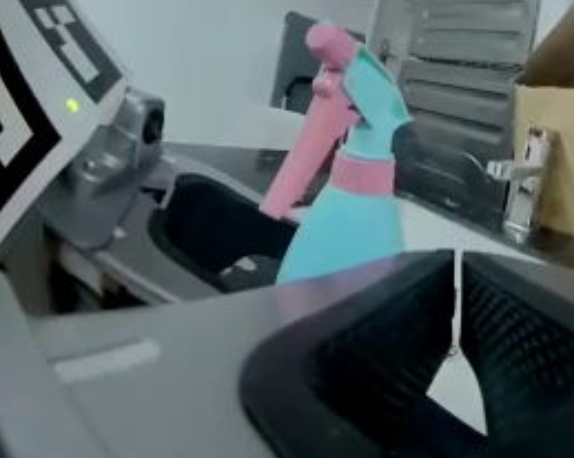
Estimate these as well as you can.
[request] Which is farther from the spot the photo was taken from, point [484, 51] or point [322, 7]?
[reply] point [322, 7]
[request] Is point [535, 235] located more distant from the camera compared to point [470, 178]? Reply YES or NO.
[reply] NO
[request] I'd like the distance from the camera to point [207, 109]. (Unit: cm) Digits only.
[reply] 223.0
